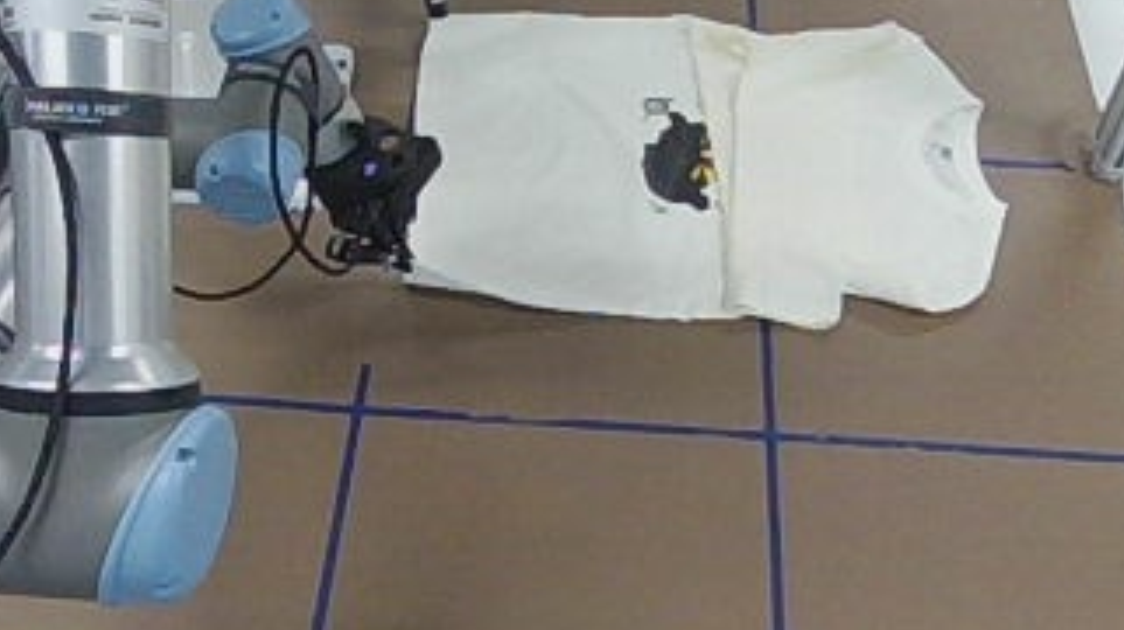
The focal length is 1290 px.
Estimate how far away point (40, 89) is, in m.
0.669
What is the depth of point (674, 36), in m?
1.580
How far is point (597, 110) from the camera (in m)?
1.504
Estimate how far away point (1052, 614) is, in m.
1.130
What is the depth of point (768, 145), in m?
1.467
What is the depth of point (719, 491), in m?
1.206
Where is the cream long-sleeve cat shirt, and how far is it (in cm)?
(614, 166), 145.3 cm
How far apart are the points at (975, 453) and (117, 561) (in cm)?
83.9
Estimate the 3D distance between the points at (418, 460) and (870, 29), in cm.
81.9
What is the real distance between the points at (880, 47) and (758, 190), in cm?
29.6
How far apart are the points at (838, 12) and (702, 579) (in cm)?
85.3
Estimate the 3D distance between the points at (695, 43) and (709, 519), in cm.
68.2
